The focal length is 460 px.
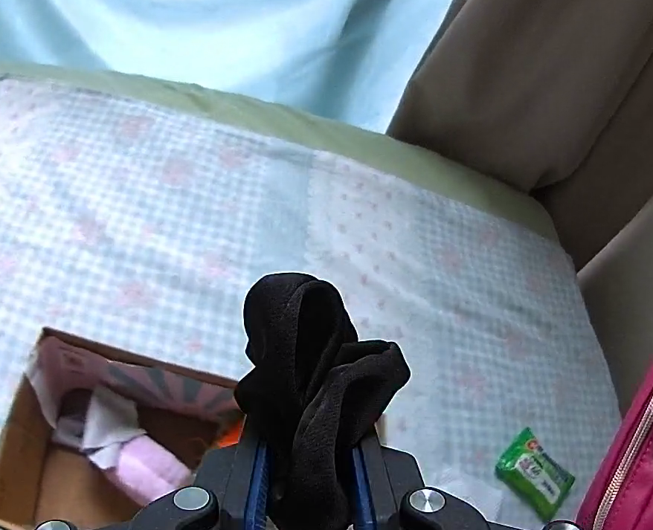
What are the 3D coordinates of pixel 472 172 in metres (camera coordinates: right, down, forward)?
(0.293, -0.190, 0.879)

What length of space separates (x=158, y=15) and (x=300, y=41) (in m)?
0.307

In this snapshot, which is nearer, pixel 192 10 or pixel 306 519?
pixel 306 519

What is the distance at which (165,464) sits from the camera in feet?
1.145

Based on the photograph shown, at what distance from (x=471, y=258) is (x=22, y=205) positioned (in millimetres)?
657

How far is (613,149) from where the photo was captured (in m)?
0.768

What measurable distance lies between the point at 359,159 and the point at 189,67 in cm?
46.7

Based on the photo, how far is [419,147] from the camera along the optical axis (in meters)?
0.869

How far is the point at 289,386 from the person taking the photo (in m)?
0.089

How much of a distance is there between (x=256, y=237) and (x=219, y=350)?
0.169m

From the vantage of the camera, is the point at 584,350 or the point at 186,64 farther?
the point at 186,64

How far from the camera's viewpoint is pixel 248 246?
0.574 meters

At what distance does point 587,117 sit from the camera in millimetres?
719

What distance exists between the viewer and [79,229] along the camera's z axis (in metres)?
0.501

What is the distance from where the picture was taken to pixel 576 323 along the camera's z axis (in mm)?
711

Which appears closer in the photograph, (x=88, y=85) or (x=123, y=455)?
(x=123, y=455)

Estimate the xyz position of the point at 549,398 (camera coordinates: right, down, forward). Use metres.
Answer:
(0.328, 0.189, 0.593)

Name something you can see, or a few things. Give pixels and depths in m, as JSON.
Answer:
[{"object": "bunched black cloth", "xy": [317, 392], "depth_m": 0.091}, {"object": "open cardboard box", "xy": [27, 459], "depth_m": 0.297}]
